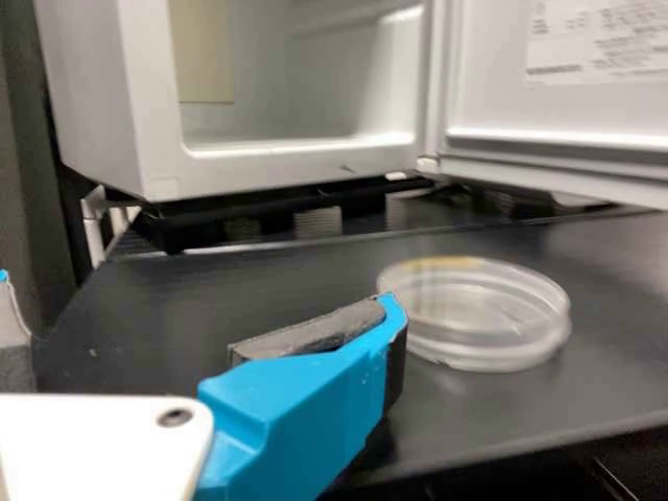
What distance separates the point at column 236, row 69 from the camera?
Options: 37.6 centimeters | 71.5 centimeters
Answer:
71.5 centimeters
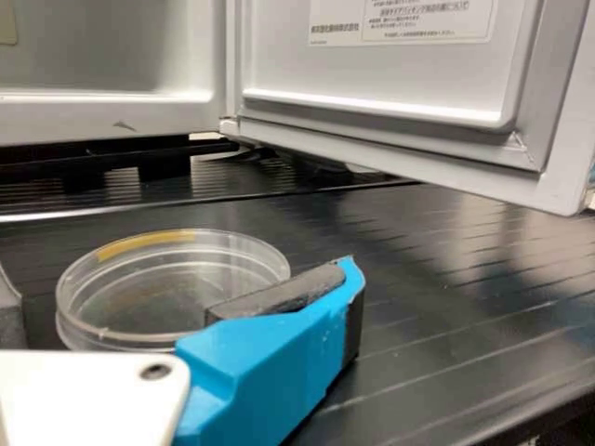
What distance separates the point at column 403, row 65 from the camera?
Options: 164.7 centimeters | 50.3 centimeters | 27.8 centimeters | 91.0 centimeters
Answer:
27.8 centimeters
